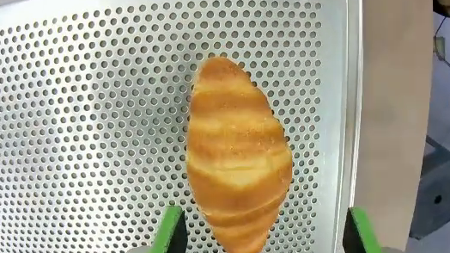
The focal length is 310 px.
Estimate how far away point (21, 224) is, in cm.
19.6
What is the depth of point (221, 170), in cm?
17.5
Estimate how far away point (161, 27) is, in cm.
18.9
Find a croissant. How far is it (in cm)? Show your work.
Pixel: (240, 154)
Opposite edges: (186, 157), (292, 161)
Apparent size = √((292 − 186)² + (161 − 157)²) = 106 px
Real size ≈ 6.6 cm
Distance = focal length × real size / apparent size = 310 × 6.6 / 106 = 19.3 cm
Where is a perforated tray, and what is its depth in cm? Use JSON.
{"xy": [94, 46], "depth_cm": 18.3}
